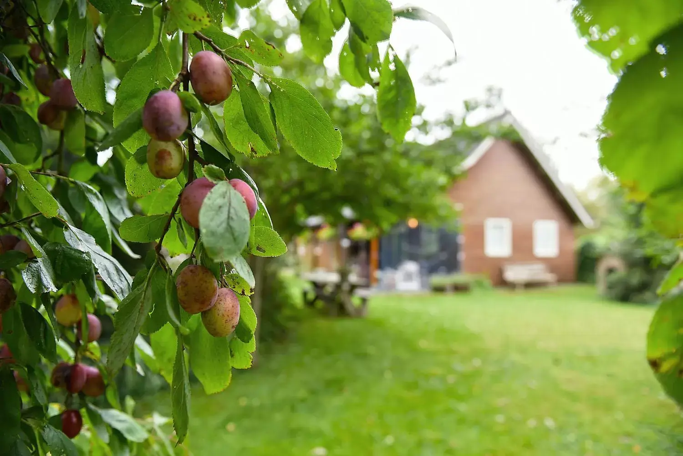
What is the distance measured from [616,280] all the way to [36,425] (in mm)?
15727

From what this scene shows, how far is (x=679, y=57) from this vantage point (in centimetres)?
21

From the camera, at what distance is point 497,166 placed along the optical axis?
17797 mm

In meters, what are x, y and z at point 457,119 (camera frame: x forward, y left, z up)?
(7.09, -1.70, 1.60)

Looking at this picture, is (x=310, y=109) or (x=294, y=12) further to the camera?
(x=294, y=12)

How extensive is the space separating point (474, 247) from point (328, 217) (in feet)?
35.8

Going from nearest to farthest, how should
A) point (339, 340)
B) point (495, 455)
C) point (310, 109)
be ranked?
point (310, 109) < point (495, 455) < point (339, 340)

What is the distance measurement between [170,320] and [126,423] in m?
0.74

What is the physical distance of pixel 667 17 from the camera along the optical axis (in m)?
0.23

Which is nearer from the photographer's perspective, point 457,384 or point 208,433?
point 208,433

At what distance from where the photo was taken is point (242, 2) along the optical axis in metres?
0.69

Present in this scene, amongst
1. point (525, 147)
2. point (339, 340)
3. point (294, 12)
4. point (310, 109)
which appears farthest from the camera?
point (525, 147)

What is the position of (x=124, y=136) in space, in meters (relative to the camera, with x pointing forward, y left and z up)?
(0.42, 0.19, 0.08)

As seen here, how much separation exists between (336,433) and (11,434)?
390cm

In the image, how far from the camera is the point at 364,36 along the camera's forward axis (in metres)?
0.71

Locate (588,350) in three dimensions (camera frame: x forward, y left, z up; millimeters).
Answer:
(7656, -3919, -1950)

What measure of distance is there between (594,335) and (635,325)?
1.68 meters

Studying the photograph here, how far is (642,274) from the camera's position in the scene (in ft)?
43.9

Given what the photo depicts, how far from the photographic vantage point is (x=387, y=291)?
1587 cm

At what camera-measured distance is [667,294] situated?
41 centimetres

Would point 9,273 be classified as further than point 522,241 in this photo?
No

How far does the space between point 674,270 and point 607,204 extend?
33.0m

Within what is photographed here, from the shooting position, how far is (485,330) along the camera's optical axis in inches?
362
